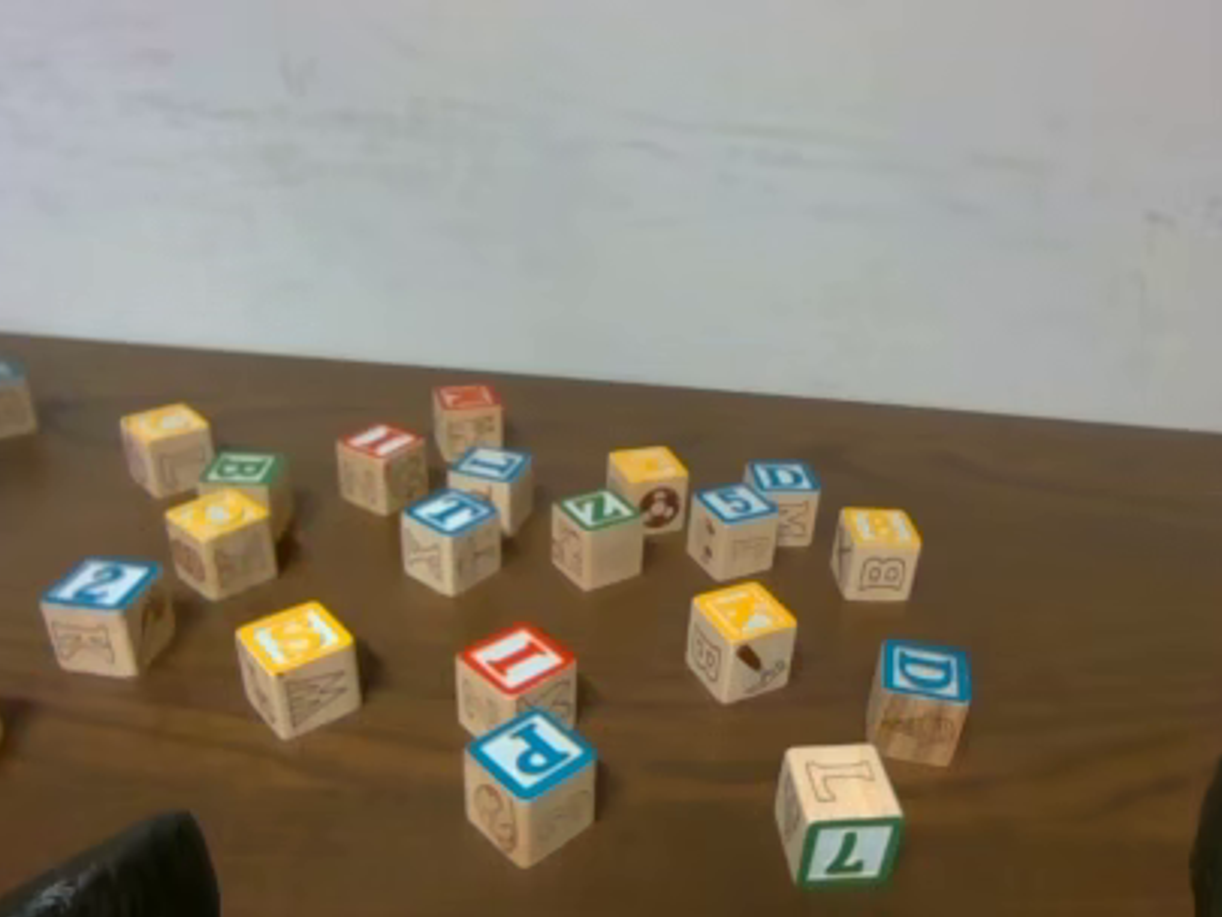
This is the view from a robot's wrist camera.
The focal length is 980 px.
If this shot were displayed unmirrored, unlike a selfie preview, is the block at pixel 529,758 on the right or left of the blue-printed cube at pixel 924,677?
Answer:
Left
Seen from the camera, does reaching the blue-printed cube at pixel 924,677 from its right put the hand between the block at pixel 529,758 and the blue-printed cube at pixel 924,677?
Answer:
No
